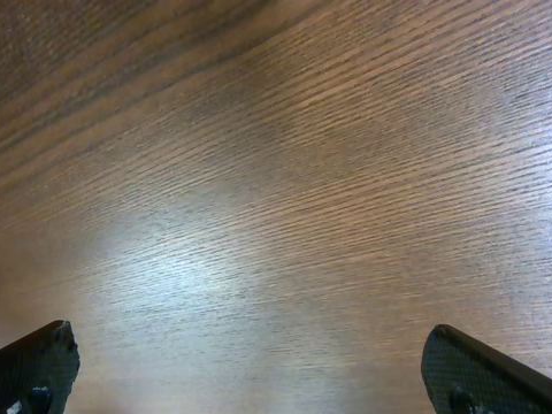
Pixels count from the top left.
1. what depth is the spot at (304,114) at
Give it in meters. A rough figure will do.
roughly 0.15m
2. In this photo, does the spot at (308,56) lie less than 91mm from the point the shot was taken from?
no
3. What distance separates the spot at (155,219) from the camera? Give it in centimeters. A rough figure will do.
roughly 19cm
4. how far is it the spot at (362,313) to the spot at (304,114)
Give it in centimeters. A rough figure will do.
roughly 11cm
